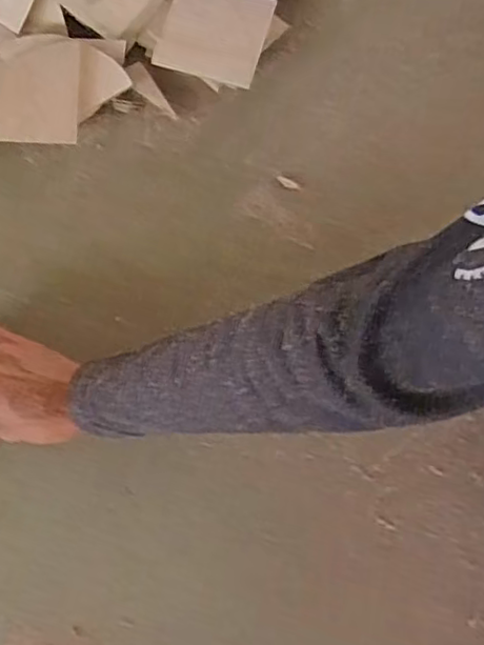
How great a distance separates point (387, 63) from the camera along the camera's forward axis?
0.648 metres

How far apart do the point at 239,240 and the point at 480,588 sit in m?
0.340

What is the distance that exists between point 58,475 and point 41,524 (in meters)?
0.041

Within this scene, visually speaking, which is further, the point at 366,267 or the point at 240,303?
the point at 240,303

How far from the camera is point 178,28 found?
1.966 ft

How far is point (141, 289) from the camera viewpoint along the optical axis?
1.973ft

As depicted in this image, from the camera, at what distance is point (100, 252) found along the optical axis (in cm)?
60.4

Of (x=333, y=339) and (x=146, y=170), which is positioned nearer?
(x=333, y=339)

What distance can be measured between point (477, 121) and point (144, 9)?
349mm

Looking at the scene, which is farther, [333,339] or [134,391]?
[134,391]

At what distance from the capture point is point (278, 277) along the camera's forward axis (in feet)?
2.015

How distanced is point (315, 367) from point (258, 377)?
0.041m

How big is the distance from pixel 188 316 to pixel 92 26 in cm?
30.8

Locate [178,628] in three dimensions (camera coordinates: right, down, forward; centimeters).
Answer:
(-5.4, 24.0, 55.5)

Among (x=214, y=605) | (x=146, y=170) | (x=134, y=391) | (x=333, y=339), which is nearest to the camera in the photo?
(x=333, y=339)

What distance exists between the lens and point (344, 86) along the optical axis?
641mm

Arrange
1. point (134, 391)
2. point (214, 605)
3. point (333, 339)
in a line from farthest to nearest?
point (214, 605)
point (134, 391)
point (333, 339)

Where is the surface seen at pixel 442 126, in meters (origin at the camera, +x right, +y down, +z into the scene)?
(0.195, -0.195, 0.649)

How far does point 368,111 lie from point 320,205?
0.113m

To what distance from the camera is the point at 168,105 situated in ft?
2.059

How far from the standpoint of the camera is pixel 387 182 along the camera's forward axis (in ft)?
2.088

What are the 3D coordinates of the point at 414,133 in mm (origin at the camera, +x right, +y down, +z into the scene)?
(168, -189, 645)

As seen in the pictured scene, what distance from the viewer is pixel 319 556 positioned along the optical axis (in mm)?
573
